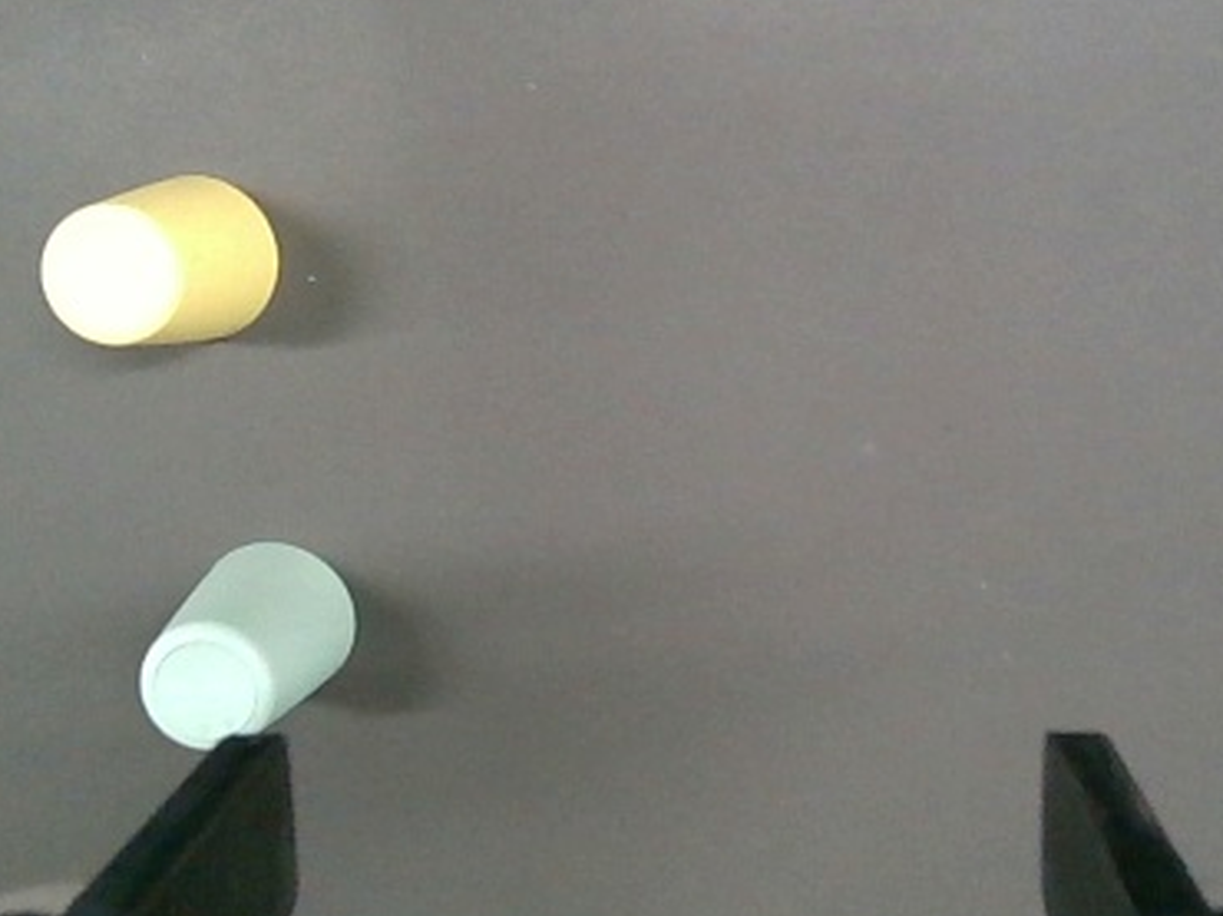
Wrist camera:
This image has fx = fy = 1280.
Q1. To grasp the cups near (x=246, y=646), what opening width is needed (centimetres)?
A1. 6.5 centimetres

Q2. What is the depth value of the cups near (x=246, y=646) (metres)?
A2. 0.524 metres

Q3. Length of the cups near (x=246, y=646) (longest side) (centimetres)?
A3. 10.5 centimetres

